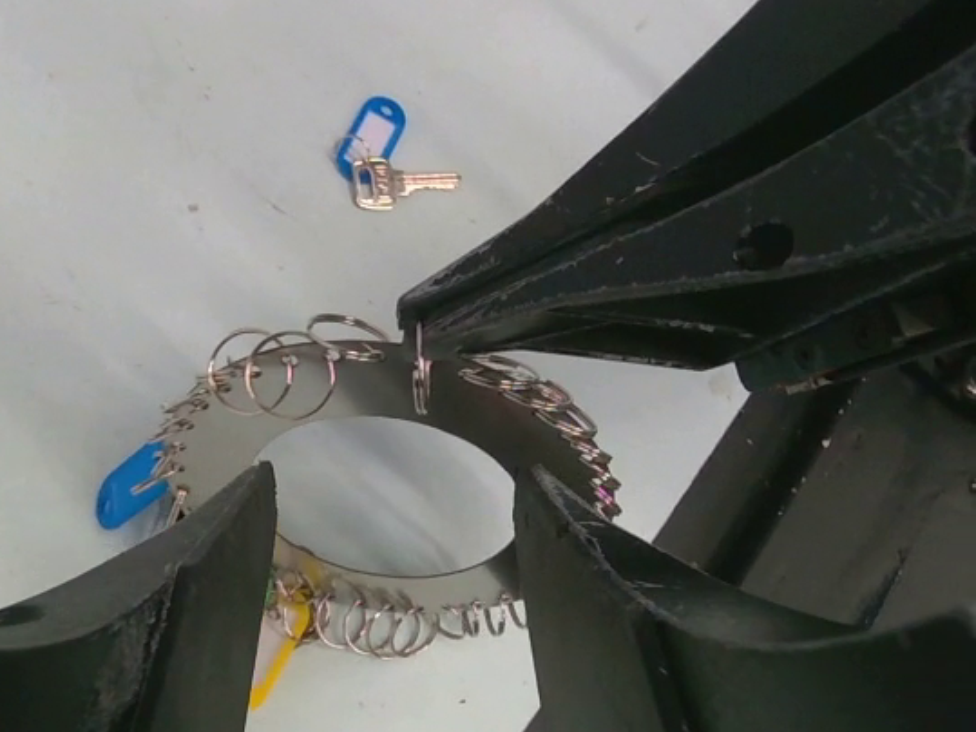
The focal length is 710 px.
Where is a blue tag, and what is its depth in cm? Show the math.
Position in the image: (125, 488)
Endpoints: (118, 467), (150, 507)
Size in pixels = √((150 - 118)² + (507 - 467)²) = 51 px
Actual size ≈ 1.9 cm
Distance from the camera = focal length × actual size / size in pixels = 710 × 1.9 / 51 = 26.5 cm
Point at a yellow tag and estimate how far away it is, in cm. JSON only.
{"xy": [279, 662], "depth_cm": 26.3}
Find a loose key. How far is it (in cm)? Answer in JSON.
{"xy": [404, 185], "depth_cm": 33.1}
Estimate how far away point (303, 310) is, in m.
0.304
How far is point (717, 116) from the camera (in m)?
0.119
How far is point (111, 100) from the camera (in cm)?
31.2
